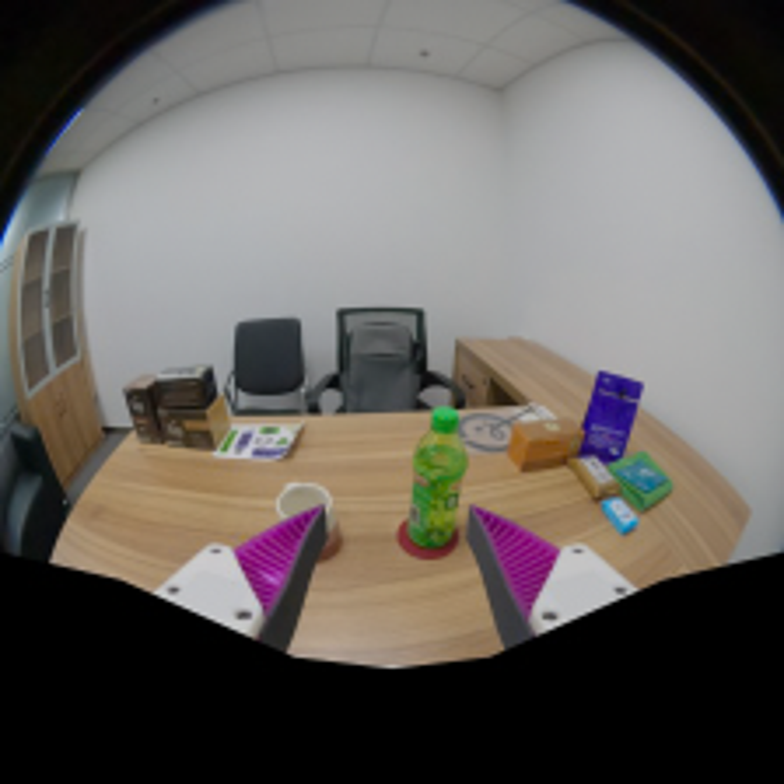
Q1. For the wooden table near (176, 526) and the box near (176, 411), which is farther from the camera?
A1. My answer is the box.

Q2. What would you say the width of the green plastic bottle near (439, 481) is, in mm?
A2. 53 millimetres, roughly.

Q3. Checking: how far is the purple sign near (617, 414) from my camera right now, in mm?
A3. Looks like 519 millimetres.

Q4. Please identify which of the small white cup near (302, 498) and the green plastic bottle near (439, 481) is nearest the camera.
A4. The green plastic bottle is closest.

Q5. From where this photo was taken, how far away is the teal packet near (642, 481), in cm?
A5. Depth: 43 centimetres.

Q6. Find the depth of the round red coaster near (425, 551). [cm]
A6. Estimated at 38 centimetres.

